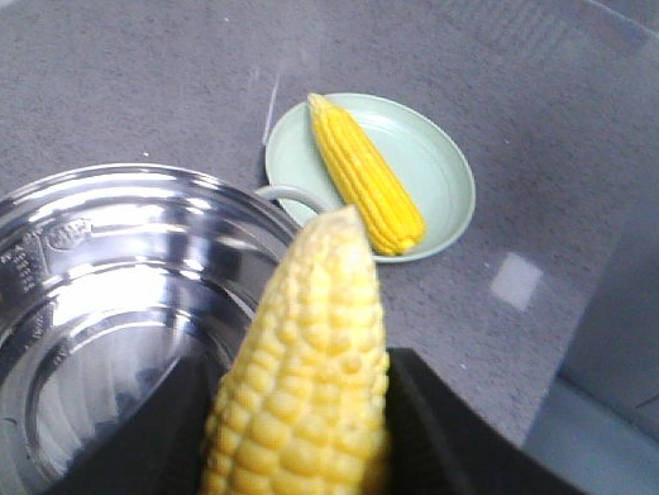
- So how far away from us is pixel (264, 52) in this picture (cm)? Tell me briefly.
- Somewhere near 67.3 cm.
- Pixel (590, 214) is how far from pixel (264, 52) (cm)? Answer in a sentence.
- It's about 37.7 cm.
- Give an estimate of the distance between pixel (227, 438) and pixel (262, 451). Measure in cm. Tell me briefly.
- 0.7 cm
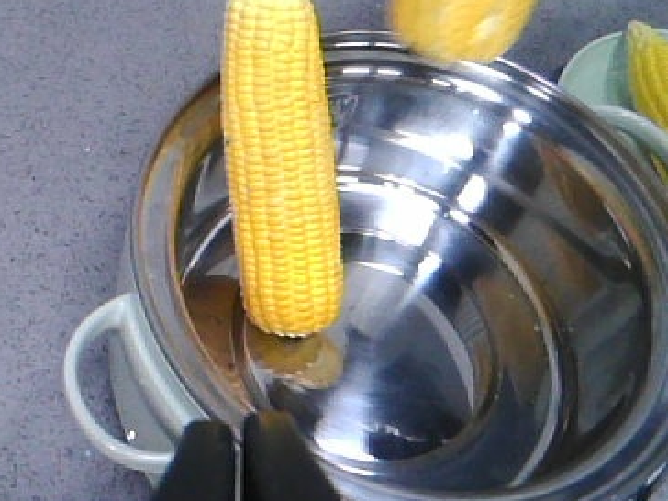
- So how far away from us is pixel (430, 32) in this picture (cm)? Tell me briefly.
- Somewhere near 36.1 cm.
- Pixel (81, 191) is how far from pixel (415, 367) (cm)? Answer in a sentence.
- It's about 21.0 cm.
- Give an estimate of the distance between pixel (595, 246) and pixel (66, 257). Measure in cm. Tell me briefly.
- 26.7 cm
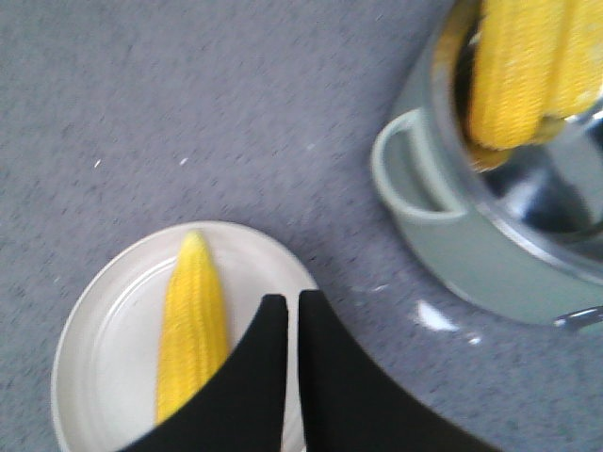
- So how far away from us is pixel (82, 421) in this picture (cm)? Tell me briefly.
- Somewhere near 31.4 cm.
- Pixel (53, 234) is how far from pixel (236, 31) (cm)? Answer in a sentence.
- It's about 24.4 cm.
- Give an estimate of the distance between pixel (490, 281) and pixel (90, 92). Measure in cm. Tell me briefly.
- 36.3 cm
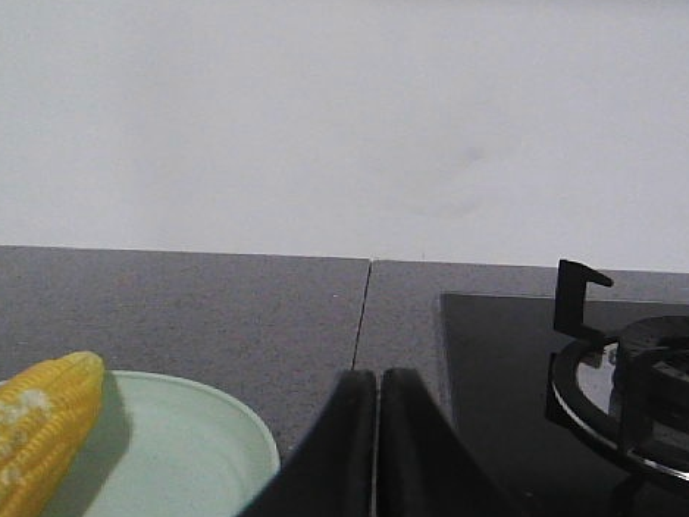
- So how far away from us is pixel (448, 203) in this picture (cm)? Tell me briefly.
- Somewhere near 66.4 cm.
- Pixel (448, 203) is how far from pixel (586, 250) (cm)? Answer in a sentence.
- It's about 13.6 cm.
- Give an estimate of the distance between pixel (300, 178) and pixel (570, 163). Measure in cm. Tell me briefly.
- 24.6 cm
